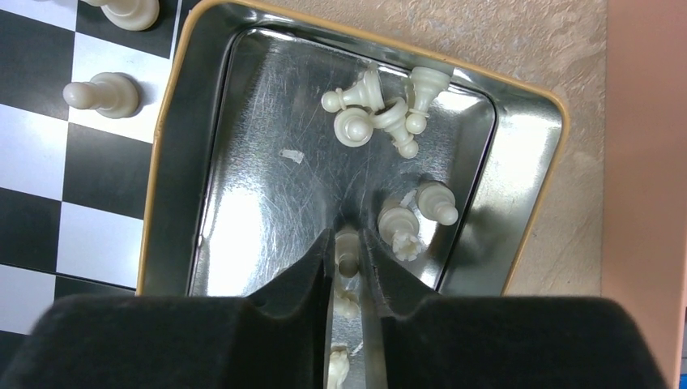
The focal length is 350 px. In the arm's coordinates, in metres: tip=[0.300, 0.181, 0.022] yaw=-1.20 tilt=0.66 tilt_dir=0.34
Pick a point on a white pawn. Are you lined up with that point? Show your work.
White pawn: pixel (106, 95)
Where the gripper would land if it went straight down: (345, 228)
Offset right in the picture ≈ -0.080 m
Offset up in the picture ≈ 0.056 m
Picture right, in the arm's axes = (cos(yaw), sin(yaw)) = (cos(-1.20), sin(-1.20)) = (0.362, -0.932)
Picture up, in the arm's axes = (-sin(yaw), cos(yaw)) = (0.932, 0.362)
Move = offset right * picture right + offset up * picture up = -0.080 * (0.362, -0.932) + 0.056 * (0.932, 0.362) = (0.023, 0.095) m
New position = tip + move = (0.300, 0.181) + (0.023, 0.095) = (0.323, 0.276) m
Length of the move = sqrt(0.023^2 + 0.095^2) = 0.098 m
Lined up (within 0.02 m)? 0.098 >= 0.02, so no
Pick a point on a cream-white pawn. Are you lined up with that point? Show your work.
Cream-white pawn: pixel (435, 198)
Where the gripper would land if it went straight down: (345, 228)
Offset right in the picture ≈ 0.038 m
Offset up in the picture ≈ 0.015 m
Picture right, in the arm's axes = (cos(yaw), sin(yaw)) = (cos(-1.20), sin(-1.20)) = (0.362, -0.932)
Picture up, in the arm's axes = (-sin(yaw), cos(yaw)) = (0.932, 0.362)
Move = offset right * picture right + offset up * picture up = 0.038 * (0.362, -0.932) + 0.015 * (0.932, 0.362) = (0.028, -0.030) m
New position = tip + move = (0.300, 0.181) + (0.028, -0.030) = (0.328, 0.151) m
Length of the move = sqrt(0.028^2 + (-0.030)^2) = 0.041 m
Lined up (within 0.02 m)? 0.041 >= 0.02, so no
